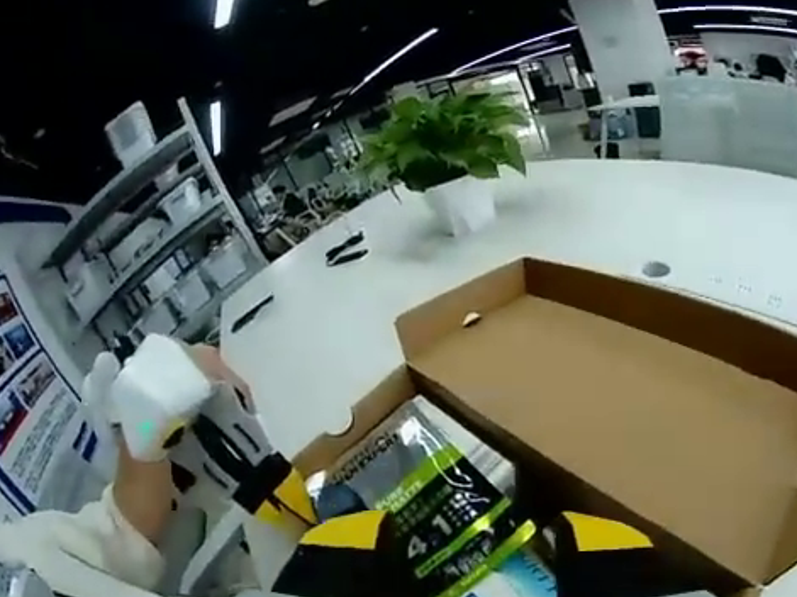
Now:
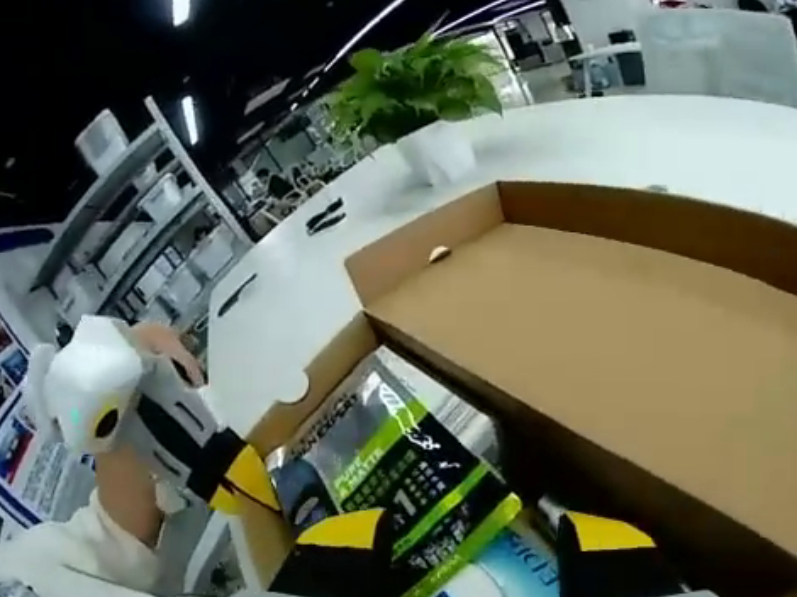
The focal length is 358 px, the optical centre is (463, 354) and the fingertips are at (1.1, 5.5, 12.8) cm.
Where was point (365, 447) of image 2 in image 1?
[406, 479]
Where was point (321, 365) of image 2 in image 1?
[365, 406]
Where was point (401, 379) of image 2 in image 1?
[437, 425]
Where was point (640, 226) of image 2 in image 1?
[640, 313]
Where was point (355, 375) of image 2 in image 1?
[395, 417]
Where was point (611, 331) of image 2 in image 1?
[609, 404]
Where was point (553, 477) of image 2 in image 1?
[560, 508]
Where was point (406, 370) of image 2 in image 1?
[441, 418]
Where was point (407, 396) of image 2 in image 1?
[443, 440]
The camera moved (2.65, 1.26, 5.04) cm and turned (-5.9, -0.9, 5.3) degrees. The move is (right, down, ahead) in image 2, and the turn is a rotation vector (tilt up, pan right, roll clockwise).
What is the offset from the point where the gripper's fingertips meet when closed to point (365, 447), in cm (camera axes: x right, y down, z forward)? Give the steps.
Match in image 1: (406, 479)
Lens distortion: small
Without the rotation = (406, 479) rotated by (5.9, 0.9, -5.3) degrees = (423, 443)
Parallax in x = 423 - 365 = 58 px
Pixels from centre = 423 - 463 = -40 px
Depth = (focal length · move right - pixels from centre · move ahead) / parallax = (358 · 2.65 - (-40) · 5.04) / 58 = (948.7 - (-201.6)) / 58 = 1150.3 / 58 = 19.8 cm
Right of the camera ≈ -5.7 cm
Down from the camera ≈ 5.5 cm
From the fingertips = (right, down, depth) - fingertips = (-5.7, 5.5, 19.8) - (1.1, 5.5, 12.8) = (-6.8, 0.0, 7.0) cm
Between the fingers? no
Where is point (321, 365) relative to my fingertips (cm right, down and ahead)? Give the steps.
Match in image 1: (365, 406)
Lens distortion: too large to triangulate
Depth by eye ≈ 23.6 cm
Right of the camera ≈ -9.9 cm
Down from the camera ≈ 0.8 cm
From the fingertips = (right, down, depth) - fingertips = (-9.9, 0.8, 23.6) - (1.1, 5.5, 12.8) = (-11.0, -4.7, 10.8) cm
Between the fingers? no
